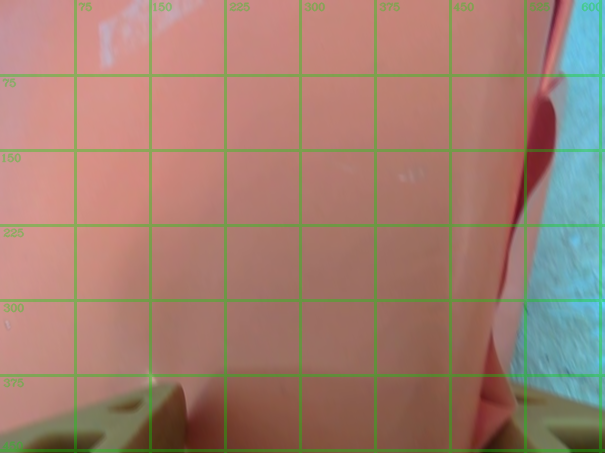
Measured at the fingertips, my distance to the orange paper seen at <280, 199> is 0.044 metres.
